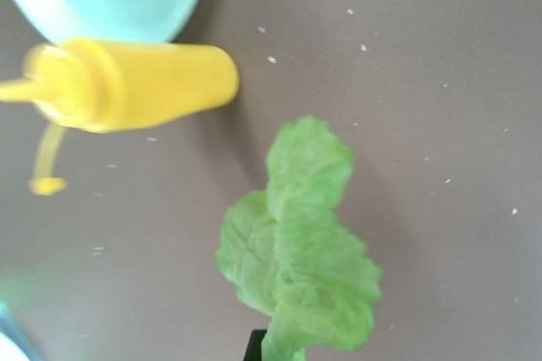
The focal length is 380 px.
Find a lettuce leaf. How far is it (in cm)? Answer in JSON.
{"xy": [293, 263], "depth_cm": 15.5}
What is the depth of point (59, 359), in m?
0.541
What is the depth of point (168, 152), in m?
0.358
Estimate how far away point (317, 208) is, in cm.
15.4
